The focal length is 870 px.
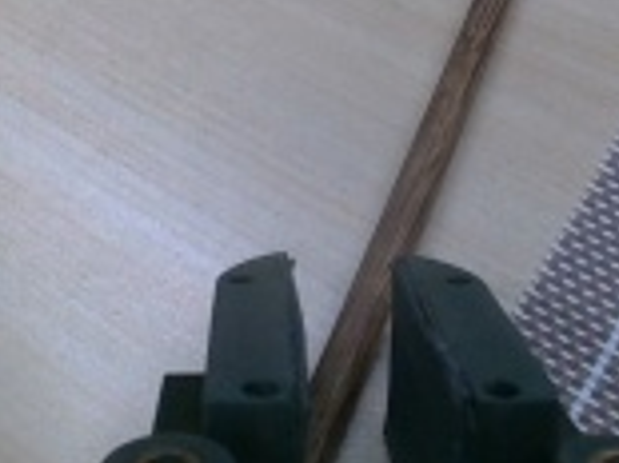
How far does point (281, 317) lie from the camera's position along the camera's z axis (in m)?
0.087

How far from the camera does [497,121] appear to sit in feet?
0.433

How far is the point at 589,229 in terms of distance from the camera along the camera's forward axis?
12.2 centimetres

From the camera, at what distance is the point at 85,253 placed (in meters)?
0.123

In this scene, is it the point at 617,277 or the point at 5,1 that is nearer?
the point at 617,277

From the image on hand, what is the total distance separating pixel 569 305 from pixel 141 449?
68mm

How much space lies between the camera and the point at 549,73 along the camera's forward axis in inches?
5.34

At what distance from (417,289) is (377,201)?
0.037 metres

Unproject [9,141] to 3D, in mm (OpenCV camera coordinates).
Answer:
(-46, -14, 132)

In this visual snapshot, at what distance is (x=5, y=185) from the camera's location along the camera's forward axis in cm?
12.9

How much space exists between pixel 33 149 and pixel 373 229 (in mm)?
53

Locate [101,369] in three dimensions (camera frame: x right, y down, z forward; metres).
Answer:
(-0.028, 0.019, 0.115)

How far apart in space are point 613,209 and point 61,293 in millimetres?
78

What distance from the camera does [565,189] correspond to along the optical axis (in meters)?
0.126

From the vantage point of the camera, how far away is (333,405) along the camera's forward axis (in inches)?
4.41

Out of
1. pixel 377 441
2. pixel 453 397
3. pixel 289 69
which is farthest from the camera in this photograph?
pixel 289 69

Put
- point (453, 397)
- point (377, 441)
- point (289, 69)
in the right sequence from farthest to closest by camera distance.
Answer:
point (289, 69) > point (377, 441) > point (453, 397)

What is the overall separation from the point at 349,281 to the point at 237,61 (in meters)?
0.042

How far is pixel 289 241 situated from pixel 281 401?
52mm

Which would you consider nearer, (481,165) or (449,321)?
(449,321)

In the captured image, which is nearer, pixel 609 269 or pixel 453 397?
pixel 453 397

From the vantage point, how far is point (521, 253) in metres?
0.122

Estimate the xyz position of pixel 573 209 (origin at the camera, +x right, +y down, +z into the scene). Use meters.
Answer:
(0.037, -0.003, 0.125)
